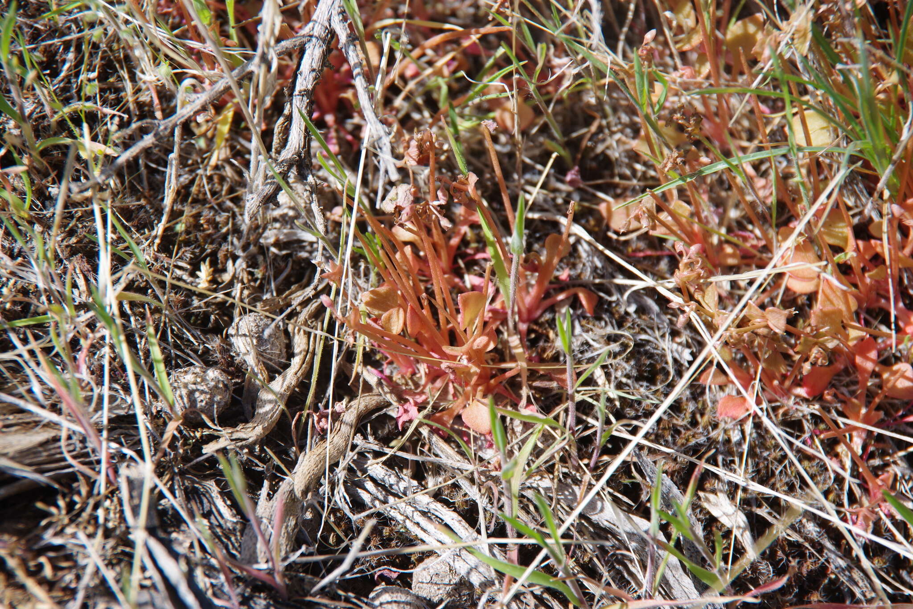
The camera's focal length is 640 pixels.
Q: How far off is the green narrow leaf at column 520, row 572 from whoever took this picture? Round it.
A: Depth: 10 cm.
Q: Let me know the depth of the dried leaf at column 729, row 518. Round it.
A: Depth: 12 cm.
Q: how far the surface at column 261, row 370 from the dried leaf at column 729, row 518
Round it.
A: 9 cm
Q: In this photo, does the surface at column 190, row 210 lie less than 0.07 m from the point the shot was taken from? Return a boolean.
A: False
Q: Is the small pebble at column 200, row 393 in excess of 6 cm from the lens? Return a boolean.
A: True
